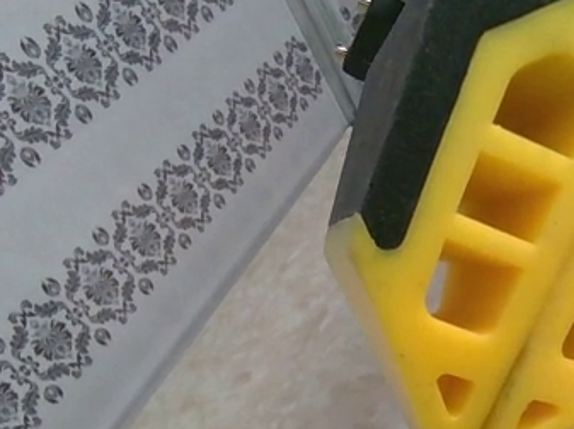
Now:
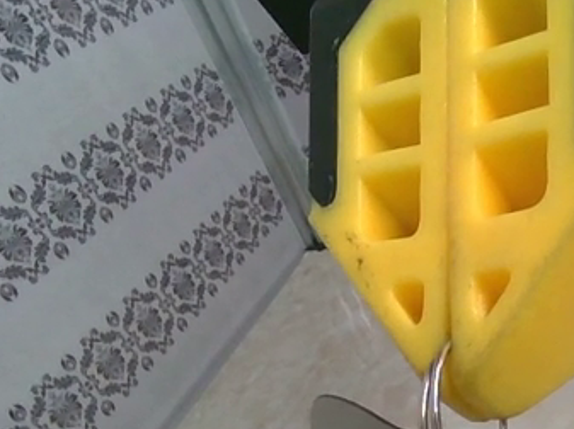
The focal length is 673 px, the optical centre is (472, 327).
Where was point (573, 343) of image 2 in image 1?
moved
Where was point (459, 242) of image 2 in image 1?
moved
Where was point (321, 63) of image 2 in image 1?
moved
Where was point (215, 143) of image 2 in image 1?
[243, 4]
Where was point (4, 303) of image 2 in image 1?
[26, 169]
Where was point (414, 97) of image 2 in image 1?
moved
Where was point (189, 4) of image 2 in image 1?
out of view
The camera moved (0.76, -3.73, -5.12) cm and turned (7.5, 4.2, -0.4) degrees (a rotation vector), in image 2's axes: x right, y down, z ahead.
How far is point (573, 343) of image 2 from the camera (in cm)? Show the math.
Match in image 1: it moved, so can't triangulate
Estimated depth ≈ 9.4 cm
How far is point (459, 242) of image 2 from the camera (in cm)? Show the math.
Match in image 1: it moved, so can't triangulate
Estimated depth ≈ 8.9 cm
